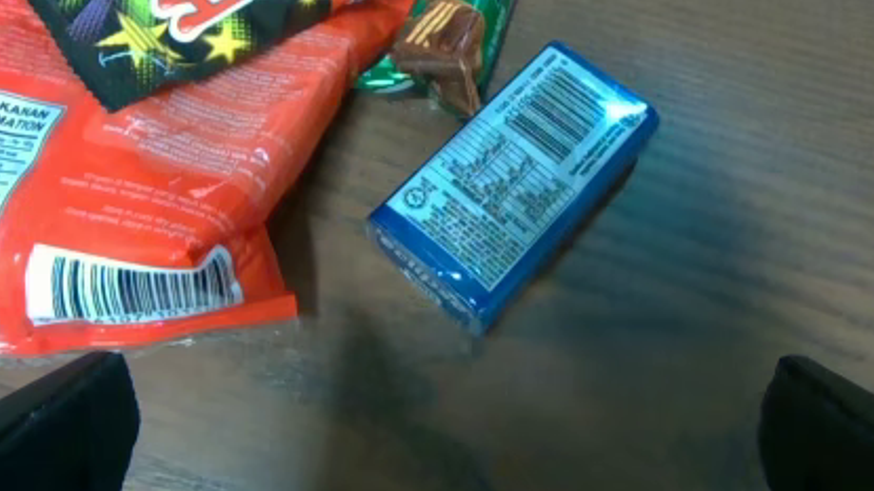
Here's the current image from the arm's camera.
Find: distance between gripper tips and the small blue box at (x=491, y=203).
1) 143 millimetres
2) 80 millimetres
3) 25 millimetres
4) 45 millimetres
2) 80 millimetres
